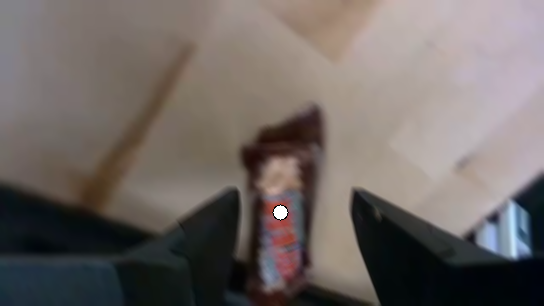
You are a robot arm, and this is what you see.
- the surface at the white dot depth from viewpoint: 5 inches
